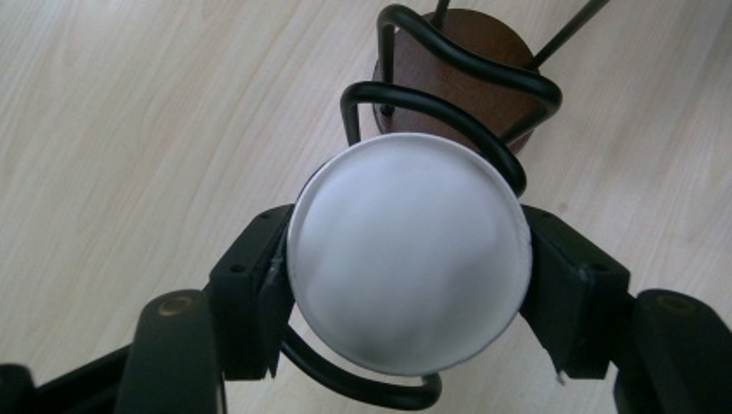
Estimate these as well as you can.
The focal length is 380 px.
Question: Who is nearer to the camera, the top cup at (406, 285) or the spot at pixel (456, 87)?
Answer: the top cup at (406, 285)

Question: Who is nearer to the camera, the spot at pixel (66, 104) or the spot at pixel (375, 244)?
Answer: the spot at pixel (375, 244)

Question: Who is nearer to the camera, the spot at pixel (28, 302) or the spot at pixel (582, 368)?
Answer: the spot at pixel (582, 368)

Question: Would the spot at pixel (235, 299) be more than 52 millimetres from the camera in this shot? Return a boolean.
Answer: true

